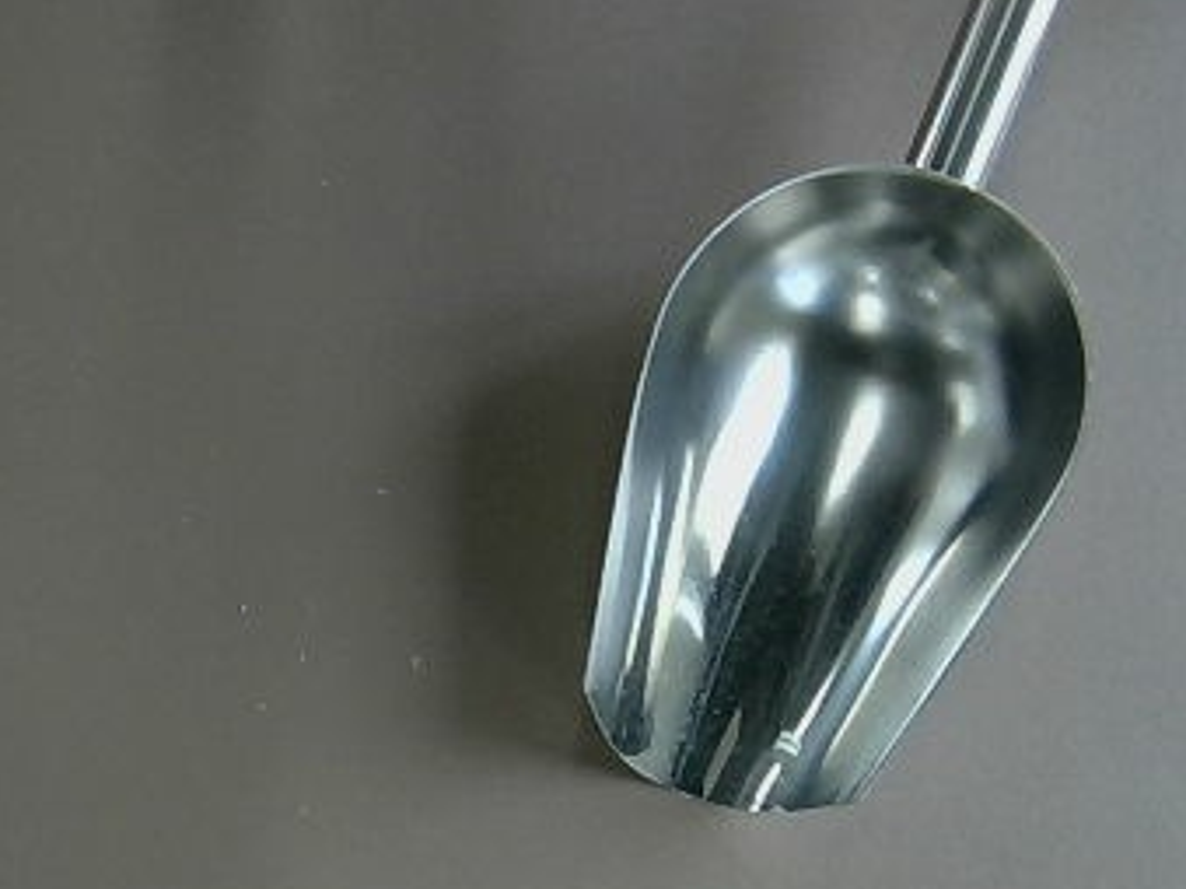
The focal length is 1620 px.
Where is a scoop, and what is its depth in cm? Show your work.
Position in the image: (862, 379)
Edge pixels: (683, 266), (1081, 345)
Size in pixels = √((1081 − 683)² + (345 − 266)²) = 406 px
True size ≈ 9.0 cm
Depth = focal length × true size / size in pixels = 1620 × 9.0 / 406 = 35.9 cm
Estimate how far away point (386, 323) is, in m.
0.40
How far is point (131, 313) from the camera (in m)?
0.40
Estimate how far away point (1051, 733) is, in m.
0.40
